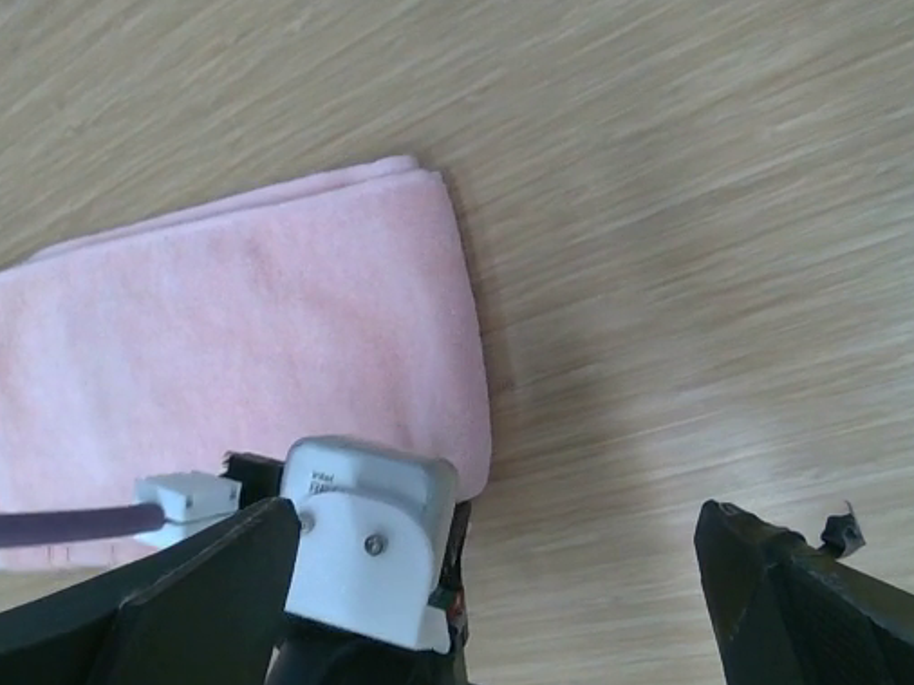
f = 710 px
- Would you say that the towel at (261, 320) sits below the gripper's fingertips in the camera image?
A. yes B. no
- B
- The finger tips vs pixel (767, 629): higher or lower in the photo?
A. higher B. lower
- A
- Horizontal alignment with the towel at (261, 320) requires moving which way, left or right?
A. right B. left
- B
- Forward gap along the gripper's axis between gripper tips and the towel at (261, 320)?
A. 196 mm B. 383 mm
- A
